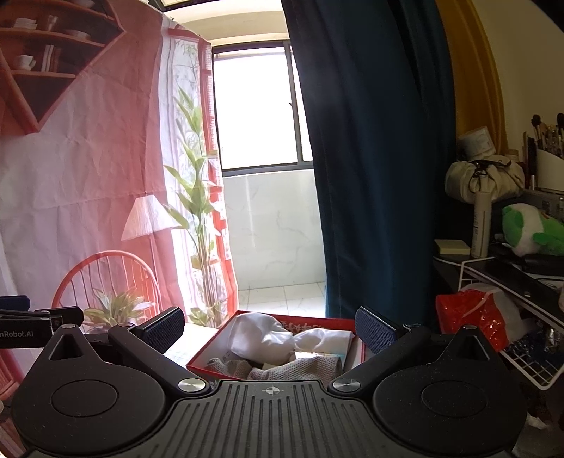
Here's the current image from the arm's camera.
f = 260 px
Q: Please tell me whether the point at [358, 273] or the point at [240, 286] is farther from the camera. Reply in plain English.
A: When the point at [358, 273] and the point at [240, 286] are compared by camera distance, the farther is the point at [240, 286].
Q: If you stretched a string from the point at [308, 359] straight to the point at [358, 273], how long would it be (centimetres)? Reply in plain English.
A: From the point at [308, 359] to the point at [358, 273] it is 27.9 cm.
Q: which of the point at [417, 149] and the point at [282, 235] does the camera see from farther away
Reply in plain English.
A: Checking the point at [417, 149] against the point at [282, 235], the farther from the camera turns out to be the point at [282, 235].
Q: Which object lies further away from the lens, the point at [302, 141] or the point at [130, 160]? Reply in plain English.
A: Ranking the point at [302, 141] and the point at [130, 160] by depth, the farther comes out as the point at [302, 141].
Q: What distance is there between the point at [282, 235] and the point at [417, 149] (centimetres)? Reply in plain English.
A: The point at [417, 149] lies at a distance from the point at [282, 235] of about 181.3 cm.
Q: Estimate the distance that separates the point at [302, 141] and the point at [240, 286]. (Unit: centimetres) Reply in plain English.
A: The segment joining the point at [302, 141] and the point at [240, 286] has a length of 141.3 cm.
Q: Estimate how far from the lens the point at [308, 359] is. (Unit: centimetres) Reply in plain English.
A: The camera is separated from the point at [308, 359] by 42.8 cm.
